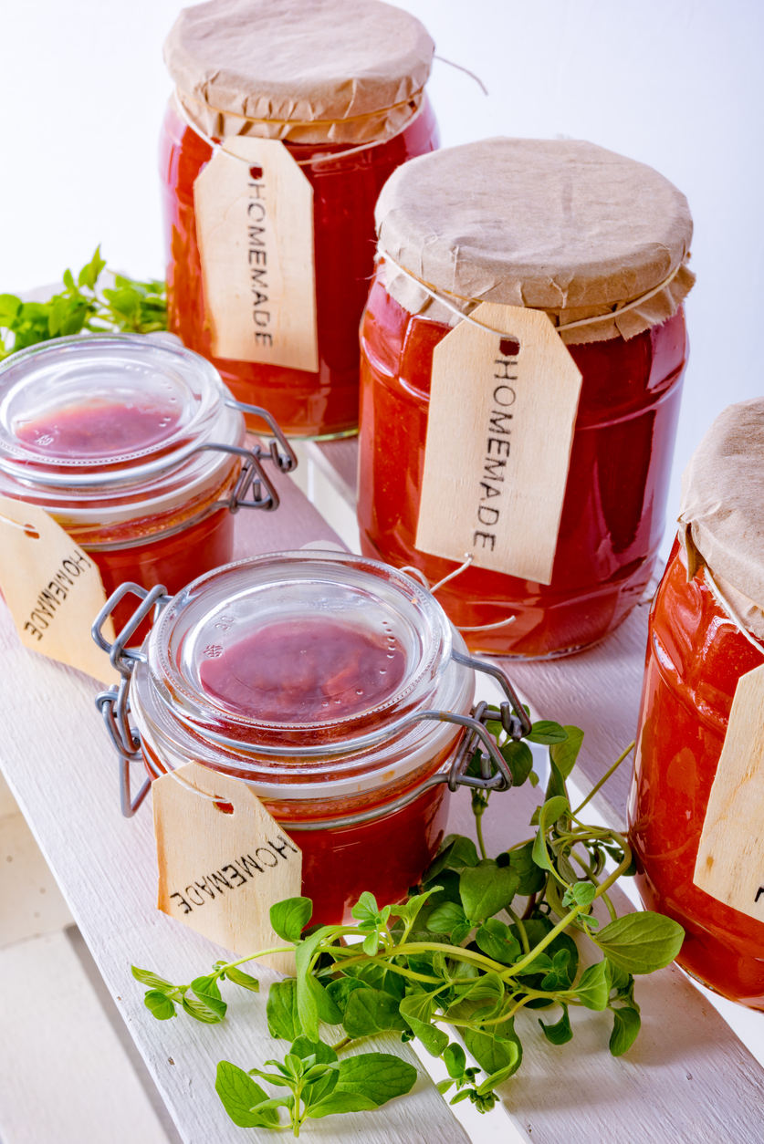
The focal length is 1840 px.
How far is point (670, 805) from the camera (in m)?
0.50
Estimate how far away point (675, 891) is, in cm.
51.3
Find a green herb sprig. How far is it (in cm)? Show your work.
Location: (449, 961)
Opposite edges: (220, 1071), (633, 869)
Size in the image = √((633 − 220)² + (1071 − 869)²) = 460 px
True size ≈ 12.6 cm
Depth = focal length × true size ÷ size in the image = 1840 × 12.6 ÷ 460 = 50.4 cm
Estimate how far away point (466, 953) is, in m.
0.50
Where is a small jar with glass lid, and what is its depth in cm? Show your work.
Location: (313, 710)
Opposite edges: (107, 603), (506, 788)
Size in the image = √((506 − 107)² + (788 − 603)²) = 440 px
True size ≈ 12.4 cm
Depth = focal length × true size ÷ size in the image = 1840 × 12.4 ÷ 440 = 51.9 cm
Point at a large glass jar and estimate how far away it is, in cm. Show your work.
Location: (601, 359)
Opposite edges: (501, 140), (551, 652)
Size in the image = √((551 − 501)² + (652 − 140)²) = 514 px
True size ≈ 16.2 cm
Depth = focal length × true size ÷ size in the image = 1840 × 16.2 ÷ 514 = 58.0 cm
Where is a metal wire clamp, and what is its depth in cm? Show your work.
Location: (453, 774)
Opposite edges: (102, 692), (501, 754)
Size in the image = √((501 − 102)² + (754 − 692)²) = 404 px
True size ≈ 11.5 cm
Depth = focal length × true size ÷ size in the image = 1840 × 11.5 ÷ 404 = 52.4 cm
